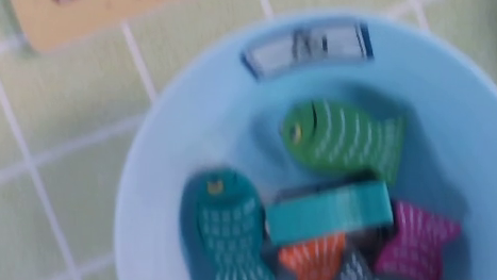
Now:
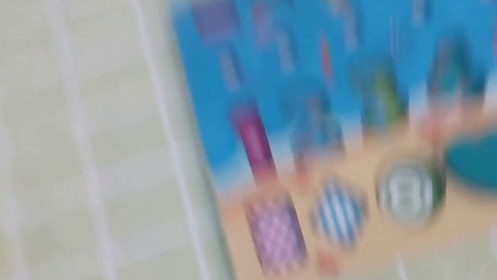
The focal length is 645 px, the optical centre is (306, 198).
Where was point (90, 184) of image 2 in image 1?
out of view
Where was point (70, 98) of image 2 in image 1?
out of view
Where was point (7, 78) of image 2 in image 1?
out of view
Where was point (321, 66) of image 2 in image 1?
out of view
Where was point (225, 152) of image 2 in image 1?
out of view
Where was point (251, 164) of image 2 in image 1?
out of view
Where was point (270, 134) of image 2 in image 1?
out of view
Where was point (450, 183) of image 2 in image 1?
out of view
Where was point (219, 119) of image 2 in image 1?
out of view
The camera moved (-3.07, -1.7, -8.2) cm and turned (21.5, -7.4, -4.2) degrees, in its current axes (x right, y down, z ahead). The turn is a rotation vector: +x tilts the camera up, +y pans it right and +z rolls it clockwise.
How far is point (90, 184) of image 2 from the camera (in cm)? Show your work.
Same point in image 1: out of view, so can't triangulate
Estimated depth ~ 36.3 cm
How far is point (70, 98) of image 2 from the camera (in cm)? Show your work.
Same point in image 1: out of view, so can't triangulate
Estimated depth ~ 38.3 cm
